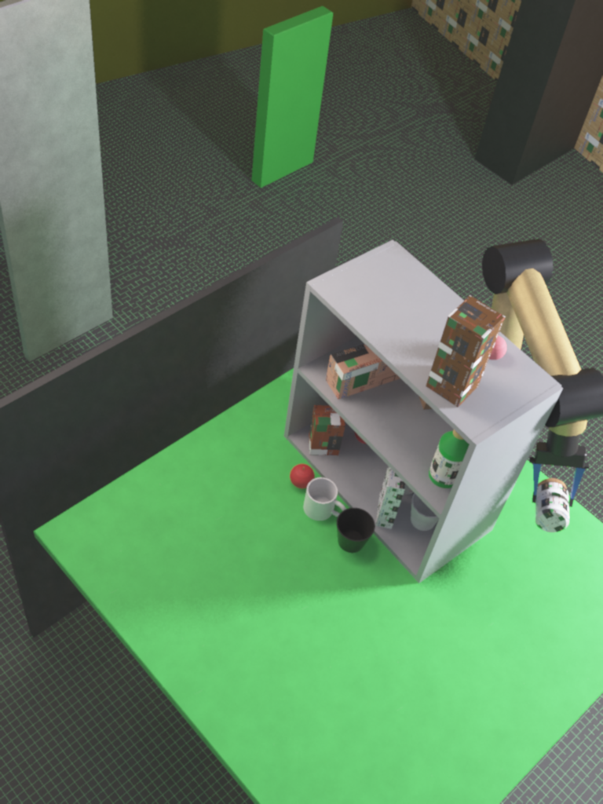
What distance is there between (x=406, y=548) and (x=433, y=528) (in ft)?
0.29

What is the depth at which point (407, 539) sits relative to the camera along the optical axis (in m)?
2.25

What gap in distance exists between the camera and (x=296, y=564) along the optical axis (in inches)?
86.42

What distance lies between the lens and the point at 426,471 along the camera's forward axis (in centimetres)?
205.2

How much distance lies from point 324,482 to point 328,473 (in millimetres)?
79

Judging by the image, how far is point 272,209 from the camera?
13.714 feet

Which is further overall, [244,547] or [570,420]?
[244,547]

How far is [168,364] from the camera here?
2.41 meters

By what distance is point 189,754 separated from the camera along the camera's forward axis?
2695 mm

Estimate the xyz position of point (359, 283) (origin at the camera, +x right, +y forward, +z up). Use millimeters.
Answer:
(121, 2010, 248)

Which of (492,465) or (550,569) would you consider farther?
(550,569)

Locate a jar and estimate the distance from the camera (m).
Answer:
(552, 506), 2.101 m

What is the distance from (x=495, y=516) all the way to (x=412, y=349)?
546mm

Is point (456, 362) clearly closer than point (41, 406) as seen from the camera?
Yes

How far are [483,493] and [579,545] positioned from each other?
1.385ft

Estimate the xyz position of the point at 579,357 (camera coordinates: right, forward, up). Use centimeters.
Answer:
(110.8, 381.3, 17.7)

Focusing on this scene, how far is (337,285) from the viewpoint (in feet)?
6.56

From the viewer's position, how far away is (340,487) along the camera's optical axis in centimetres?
232.2

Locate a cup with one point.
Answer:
[354,529]
